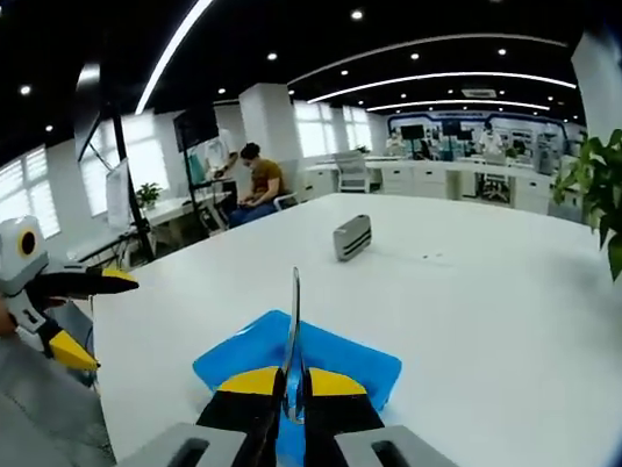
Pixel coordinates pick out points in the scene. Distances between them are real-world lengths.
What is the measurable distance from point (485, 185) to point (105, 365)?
5082 mm

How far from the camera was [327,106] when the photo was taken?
5482 mm

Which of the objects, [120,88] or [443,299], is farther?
[120,88]

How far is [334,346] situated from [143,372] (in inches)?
10.19

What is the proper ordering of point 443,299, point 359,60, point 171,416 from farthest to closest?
point 359,60 > point 443,299 > point 171,416

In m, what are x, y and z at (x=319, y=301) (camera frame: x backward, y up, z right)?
(-0.374, -0.106, 0.014)

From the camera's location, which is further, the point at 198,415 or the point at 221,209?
the point at 221,209

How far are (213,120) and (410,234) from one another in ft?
5.585

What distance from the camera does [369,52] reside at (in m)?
2.872

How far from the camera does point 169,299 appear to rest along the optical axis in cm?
42.6

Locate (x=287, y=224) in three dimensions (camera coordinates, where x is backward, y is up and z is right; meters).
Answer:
(-0.810, 0.029, -0.077)

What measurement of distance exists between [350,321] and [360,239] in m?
0.234

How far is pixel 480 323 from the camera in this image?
257 mm

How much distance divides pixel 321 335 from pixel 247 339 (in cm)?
8.4

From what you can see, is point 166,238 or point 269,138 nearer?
point 166,238

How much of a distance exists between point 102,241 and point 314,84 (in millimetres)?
4890

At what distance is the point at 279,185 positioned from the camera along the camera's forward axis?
217.4cm

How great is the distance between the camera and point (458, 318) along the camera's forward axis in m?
0.278

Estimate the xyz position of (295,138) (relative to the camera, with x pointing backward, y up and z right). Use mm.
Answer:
(-3936, 1605, -233)

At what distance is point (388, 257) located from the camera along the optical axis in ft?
1.603

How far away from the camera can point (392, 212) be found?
31.48 inches

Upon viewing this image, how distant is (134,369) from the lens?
0.773 feet

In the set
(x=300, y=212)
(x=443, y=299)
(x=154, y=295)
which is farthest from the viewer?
(x=300, y=212)
